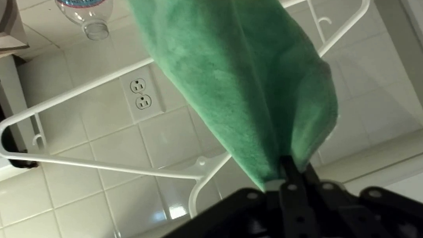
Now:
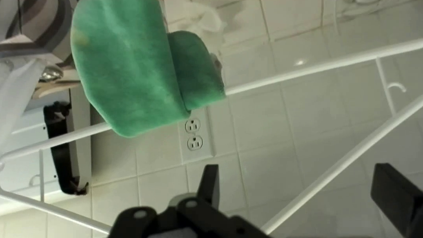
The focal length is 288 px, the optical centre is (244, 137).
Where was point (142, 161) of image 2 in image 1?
[91, 127]
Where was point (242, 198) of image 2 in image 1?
[197, 145]
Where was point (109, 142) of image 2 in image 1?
[50, 113]
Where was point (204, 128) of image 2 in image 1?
[150, 87]
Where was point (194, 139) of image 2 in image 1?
[142, 98]
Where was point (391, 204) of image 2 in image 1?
on the gripper
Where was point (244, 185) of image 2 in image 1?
[197, 134]
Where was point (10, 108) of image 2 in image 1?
out of view
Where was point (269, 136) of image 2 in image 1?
hidden
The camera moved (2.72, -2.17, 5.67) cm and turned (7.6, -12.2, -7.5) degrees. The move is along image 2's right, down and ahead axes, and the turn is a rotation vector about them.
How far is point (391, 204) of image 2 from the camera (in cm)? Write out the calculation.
Same point in image 1: it moves with the camera, so can't triangulate
Depth by eye ≈ 14.1 cm
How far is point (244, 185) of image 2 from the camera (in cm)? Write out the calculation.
Same point in image 1: (197, 134)
Lens distortion: small
With the camera's turn undone = (197, 134) rotated by (-7.6, 12.2, 7.5) degrees = (257, 170)
Disparity in y = 170 - 185 = -15 px
Pixels from centre = 170 - 137 = 33 px
Depth = (focal length · move down - pixels from centre · move ahead) / disparity = (288 · (-2.17) - 33 · 5.67) / (-15) = (-624.96 - 187.11) / (-15) = -812.07 / (-15) = 54.1 cm
